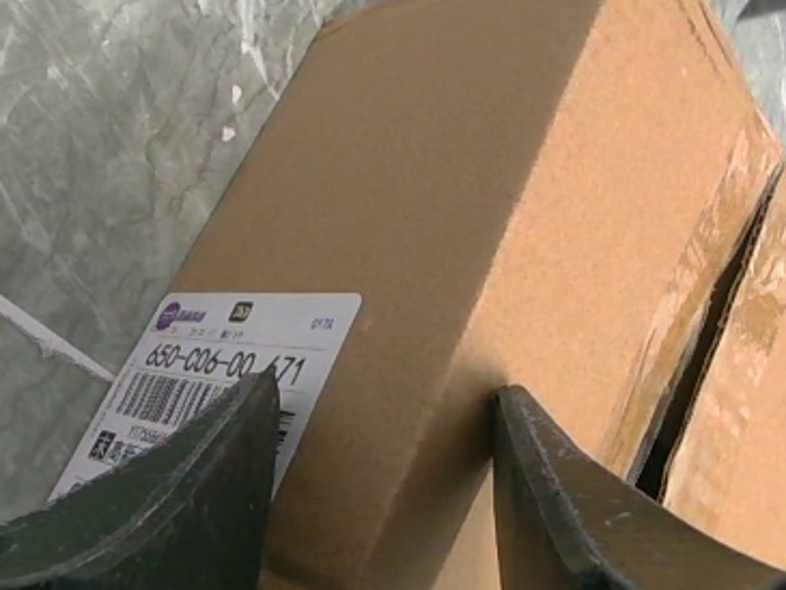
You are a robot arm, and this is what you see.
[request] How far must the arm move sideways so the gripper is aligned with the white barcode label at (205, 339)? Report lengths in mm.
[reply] left: 41 mm
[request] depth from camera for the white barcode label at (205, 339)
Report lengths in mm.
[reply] about 187 mm
